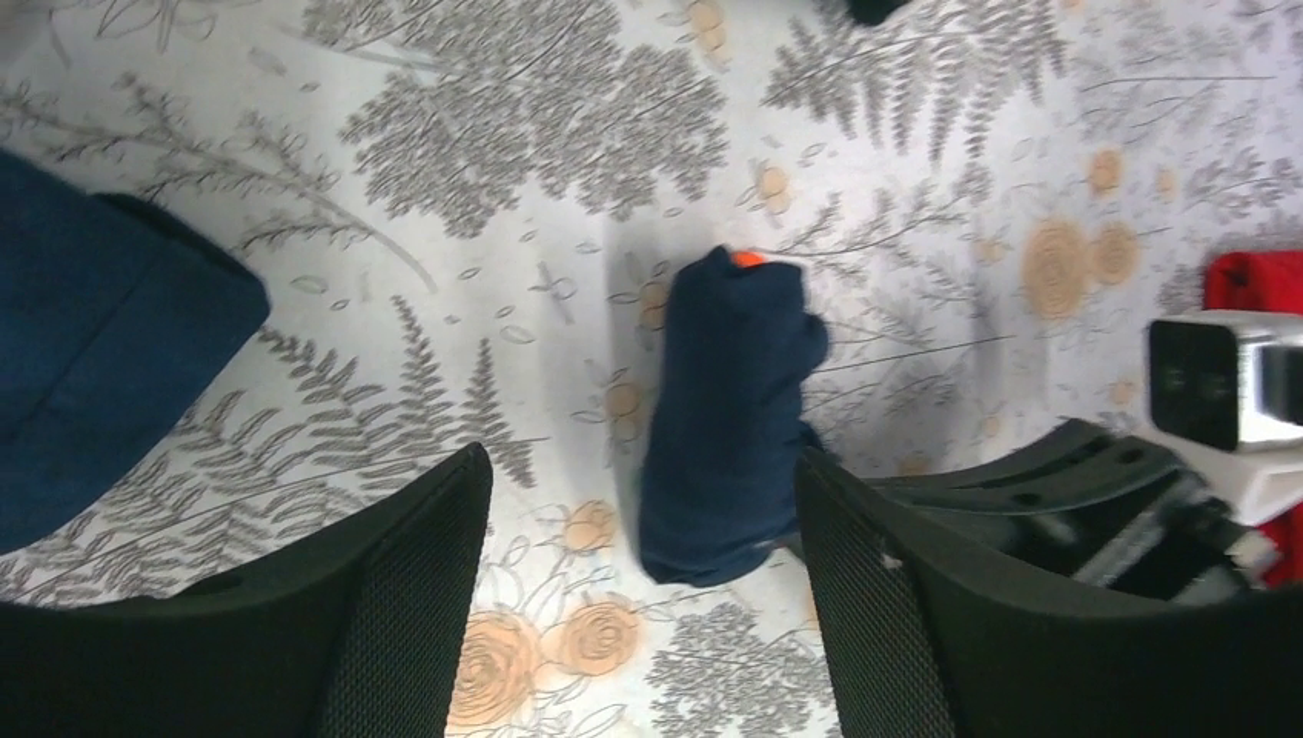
What's the navy fabric at pixel [744, 337]'s width?

4.6 cm.

how far away is the navy fabric at pixel [744, 337] from the red cloth at pixel [1251, 280]

31.5 cm.

Who's closer to the camera, the navy fabric at pixel [744, 337] or the red cloth at pixel [1251, 280]?

The navy fabric.

